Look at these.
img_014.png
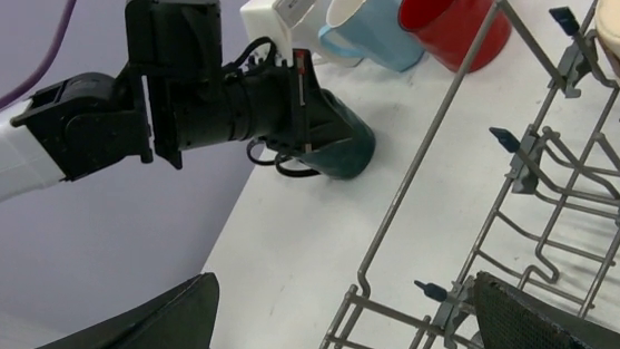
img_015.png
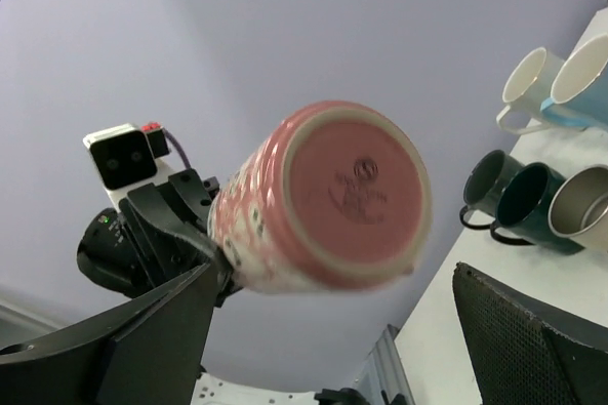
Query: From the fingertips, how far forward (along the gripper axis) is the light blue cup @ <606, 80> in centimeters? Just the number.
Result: 27.8
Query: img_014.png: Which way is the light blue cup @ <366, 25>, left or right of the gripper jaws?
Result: right
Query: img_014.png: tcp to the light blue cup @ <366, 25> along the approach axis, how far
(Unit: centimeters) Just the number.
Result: 40.1
